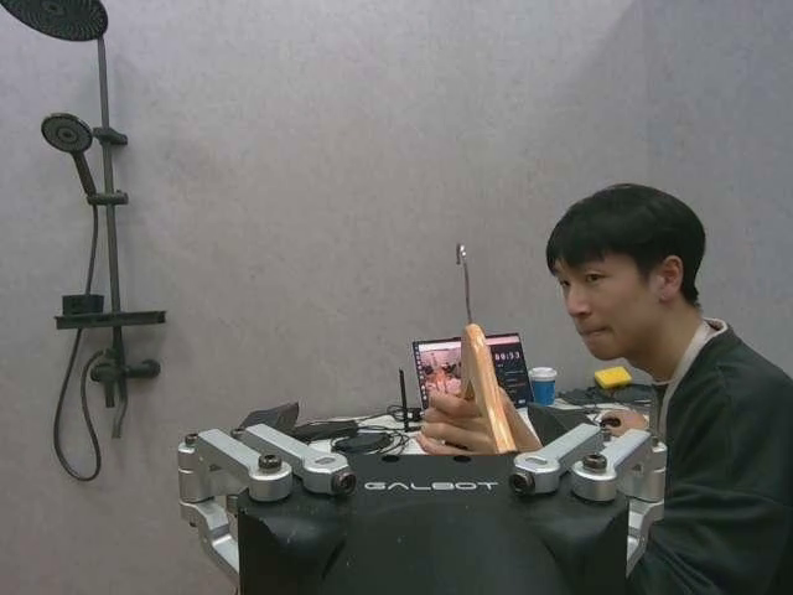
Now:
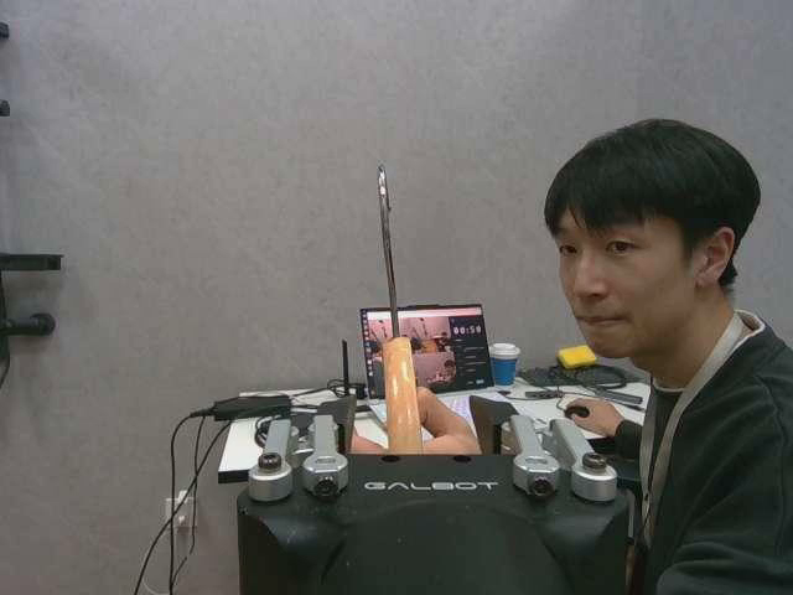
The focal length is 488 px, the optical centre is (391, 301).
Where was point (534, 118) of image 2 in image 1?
[554, 166]
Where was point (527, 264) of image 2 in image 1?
[558, 295]
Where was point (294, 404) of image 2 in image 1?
[360, 427]
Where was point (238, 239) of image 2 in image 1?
[305, 289]
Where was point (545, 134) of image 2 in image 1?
[566, 179]
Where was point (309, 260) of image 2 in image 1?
[365, 303]
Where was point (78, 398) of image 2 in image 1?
[179, 430]
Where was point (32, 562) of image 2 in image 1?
[145, 573]
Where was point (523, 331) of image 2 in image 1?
[560, 355]
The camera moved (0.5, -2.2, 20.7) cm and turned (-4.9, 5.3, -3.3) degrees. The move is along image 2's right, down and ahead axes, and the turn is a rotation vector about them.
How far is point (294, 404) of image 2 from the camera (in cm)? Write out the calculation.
Match in image 1: (360, 427)
Lens distortion: small
Corrected for the turn = (360, 427) rotated by (4.9, -5.3, 3.3) degrees = (309, 381)
Shift in y = 381 - 404 = -23 px
Pixels from centre = 381 - 301 = 80 px
Depth = (focal length * move down - pixels from centre * move ahead) / shift = (488 * (-2.2) - 80 * 20.7) / (-23) = (-1073.6 - 1656) / (-23) = -2729.6 / (-23) = 118.7 cm
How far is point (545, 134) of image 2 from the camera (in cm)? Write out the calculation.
Match in image 1: (566, 179)
Lens distortion: small
Corrected for the turn = (566, 179) rotated by (4.9, -5.3, 3.3) degrees = (528, 147)
Shift in x = 528 - 545 = -17 px
Pixels from centre = 528 - 391 = 137 px
Depth = (focal length * move right - pixels from centre * move ahead) / shift = (488 * 0.5 - 137 * 20.7) / (-17) = (244 - 2835.9) / (-17) = -2591.9 / (-17) = 152.5 cm
